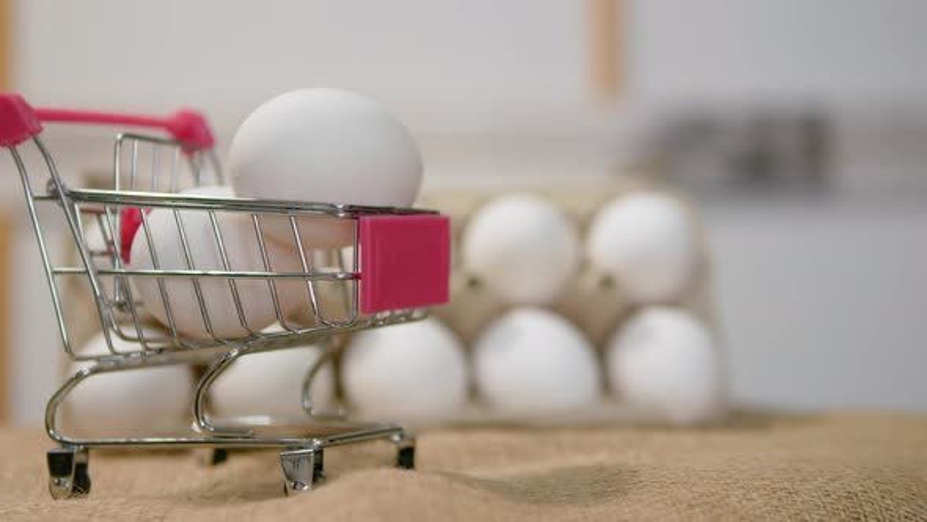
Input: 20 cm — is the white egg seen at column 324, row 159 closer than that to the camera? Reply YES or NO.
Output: NO
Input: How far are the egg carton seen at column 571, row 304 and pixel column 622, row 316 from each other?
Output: About 2.2 cm
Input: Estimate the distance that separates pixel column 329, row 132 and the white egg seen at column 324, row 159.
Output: About 0.7 cm
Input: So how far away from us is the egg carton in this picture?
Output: About 56.7 cm
